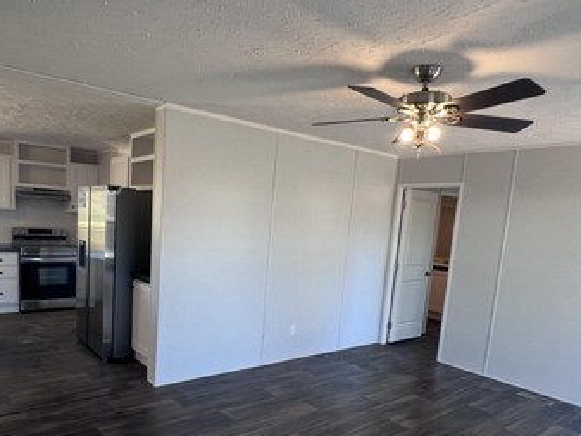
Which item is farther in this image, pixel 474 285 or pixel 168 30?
pixel 474 285

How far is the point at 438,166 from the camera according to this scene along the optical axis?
553 cm

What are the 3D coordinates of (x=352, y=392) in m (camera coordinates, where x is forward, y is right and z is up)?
(4.08, 0.57, -1.68)

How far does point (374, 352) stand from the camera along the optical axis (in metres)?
5.44

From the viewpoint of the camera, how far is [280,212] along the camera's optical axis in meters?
4.61

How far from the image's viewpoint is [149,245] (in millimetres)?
4532

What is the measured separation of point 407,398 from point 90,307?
11.3 feet

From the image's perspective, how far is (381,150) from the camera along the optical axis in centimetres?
554

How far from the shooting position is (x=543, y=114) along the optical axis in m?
3.49

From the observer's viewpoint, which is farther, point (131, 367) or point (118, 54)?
point (131, 367)

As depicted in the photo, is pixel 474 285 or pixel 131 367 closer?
pixel 131 367

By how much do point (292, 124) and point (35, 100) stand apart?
225cm

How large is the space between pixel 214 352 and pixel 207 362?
4.7 inches

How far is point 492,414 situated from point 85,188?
15.3ft

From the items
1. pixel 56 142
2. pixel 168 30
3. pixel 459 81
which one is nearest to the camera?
pixel 168 30

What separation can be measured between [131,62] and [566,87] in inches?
101

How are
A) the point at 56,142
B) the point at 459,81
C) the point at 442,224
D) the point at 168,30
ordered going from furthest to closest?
1. the point at 442,224
2. the point at 56,142
3. the point at 459,81
4. the point at 168,30

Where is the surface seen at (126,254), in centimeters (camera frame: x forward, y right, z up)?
(429, -167, -39)

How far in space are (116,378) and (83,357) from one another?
735 mm

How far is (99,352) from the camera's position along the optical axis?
4.31m

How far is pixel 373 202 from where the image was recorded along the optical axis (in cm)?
563

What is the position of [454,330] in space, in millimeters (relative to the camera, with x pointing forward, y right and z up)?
(5165, 1862, -1337)

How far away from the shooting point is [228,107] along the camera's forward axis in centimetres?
376
